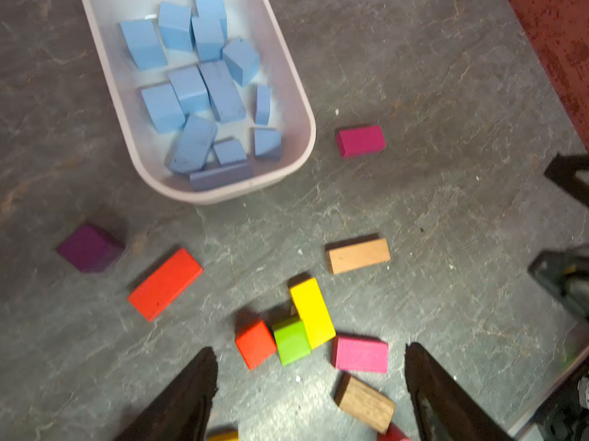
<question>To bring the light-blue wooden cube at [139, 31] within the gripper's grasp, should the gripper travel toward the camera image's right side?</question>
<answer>no</answer>
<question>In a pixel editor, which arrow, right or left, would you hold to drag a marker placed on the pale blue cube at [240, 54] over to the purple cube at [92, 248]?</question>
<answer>left</answer>
